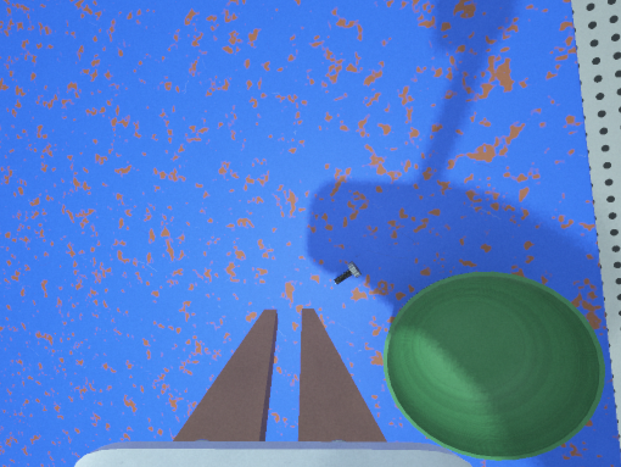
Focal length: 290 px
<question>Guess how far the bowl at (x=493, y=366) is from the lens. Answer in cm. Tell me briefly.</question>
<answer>The bowl at (x=493, y=366) lies at roughly 23.8 centimeters from the camera.</answer>
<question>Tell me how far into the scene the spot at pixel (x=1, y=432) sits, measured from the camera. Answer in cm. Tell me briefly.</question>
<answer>The spot at pixel (x=1, y=432) has a depth from the camera of 36.8 centimeters.</answer>
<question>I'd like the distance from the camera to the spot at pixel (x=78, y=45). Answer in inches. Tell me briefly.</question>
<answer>The distance between the lens and the spot at pixel (x=78, y=45) is 11.5 inches.</answer>
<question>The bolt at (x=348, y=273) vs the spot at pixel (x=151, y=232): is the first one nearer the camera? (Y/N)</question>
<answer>Y</answer>
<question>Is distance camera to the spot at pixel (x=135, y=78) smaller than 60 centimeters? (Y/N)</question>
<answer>Y</answer>
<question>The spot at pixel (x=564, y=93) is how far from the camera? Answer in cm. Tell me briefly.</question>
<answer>In this image, the depth of the spot at pixel (x=564, y=93) is roughly 21.6 centimeters.</answer>
